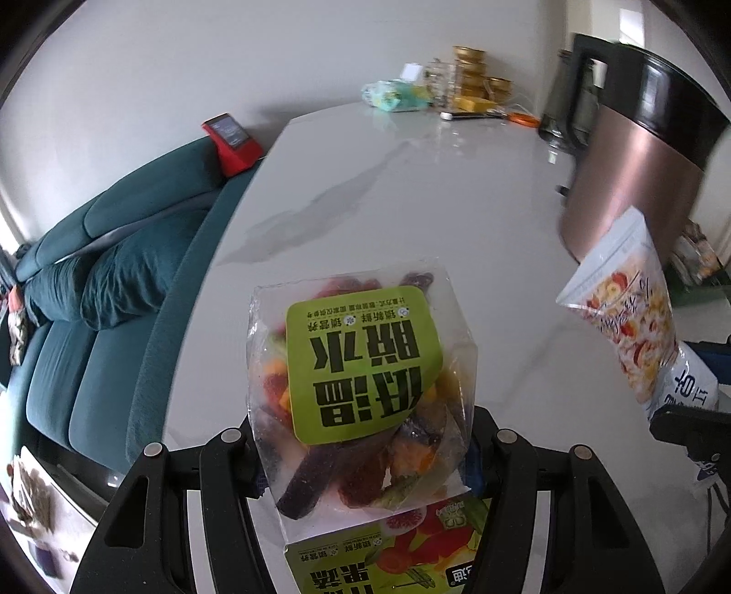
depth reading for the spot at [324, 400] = 62 mm
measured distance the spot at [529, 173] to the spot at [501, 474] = 437 mm
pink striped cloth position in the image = pink striped cloth not visible
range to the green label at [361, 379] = 64 mm
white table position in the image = [411, 192]
